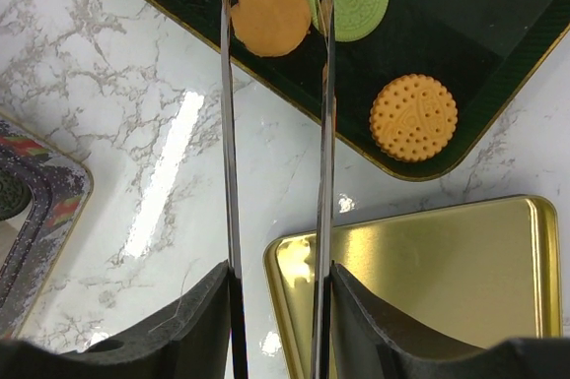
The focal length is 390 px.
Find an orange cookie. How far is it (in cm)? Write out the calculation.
Pixel: (414, 110)
Edges: (382, 149), (444, 87)
Apparent size = √((444 − 382)² + (149 − 87)²) = 88 px
True size ≈ 4.7 cm
Depth = focal length × true size ÷ apparent size = 390 × 4.7 ÷ 88 = 20.8 cm
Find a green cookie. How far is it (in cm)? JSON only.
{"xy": [361, 3], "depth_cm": 20.4}
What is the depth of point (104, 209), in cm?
25.3
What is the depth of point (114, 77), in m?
0.23
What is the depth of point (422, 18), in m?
0.21
